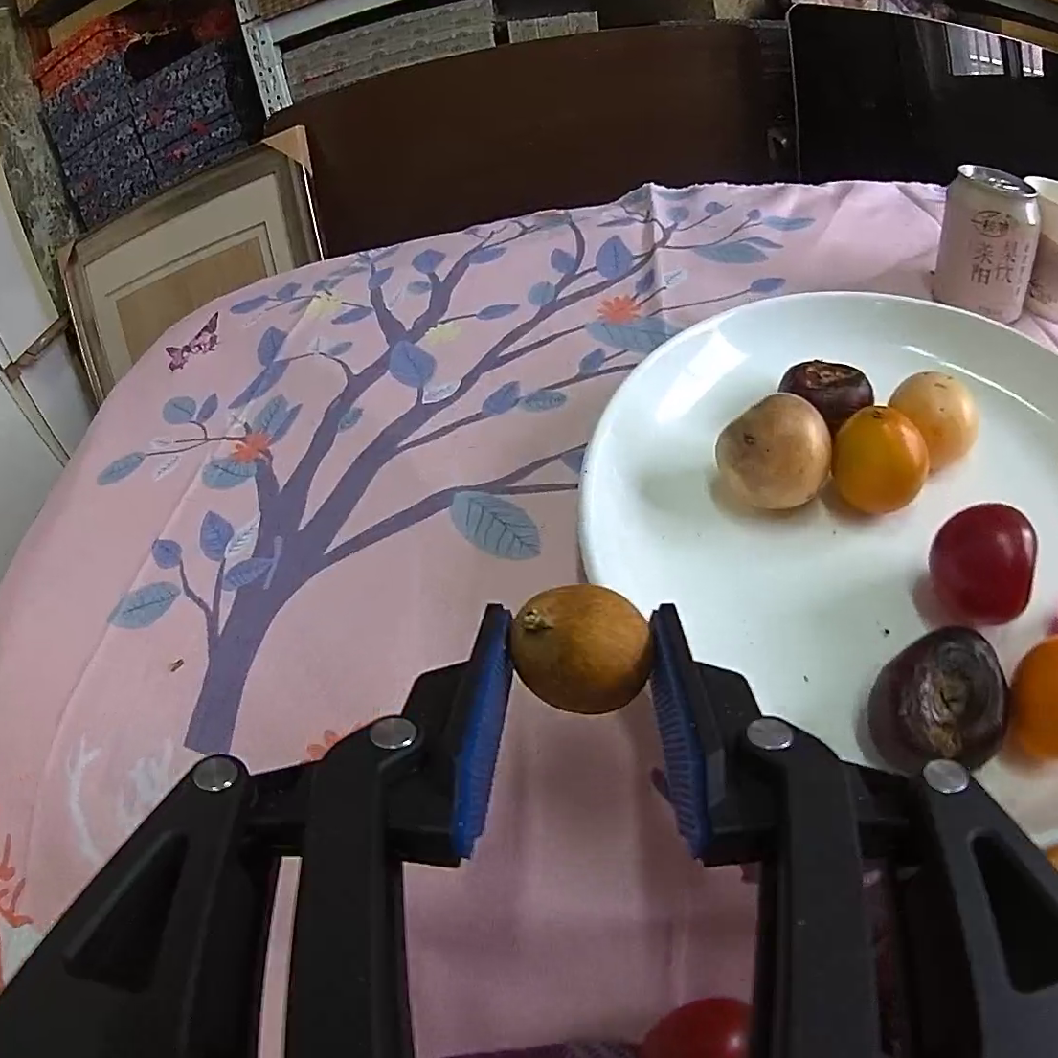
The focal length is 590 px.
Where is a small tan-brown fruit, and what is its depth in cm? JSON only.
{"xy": [580, 650], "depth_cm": 10.5}
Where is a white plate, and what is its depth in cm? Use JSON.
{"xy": [683, 519], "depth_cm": 21.1}
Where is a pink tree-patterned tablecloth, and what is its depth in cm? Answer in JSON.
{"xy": [301, 469], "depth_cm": 27.6}
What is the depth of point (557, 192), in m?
0.964
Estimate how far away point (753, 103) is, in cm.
87.1
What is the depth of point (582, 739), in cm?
16.6
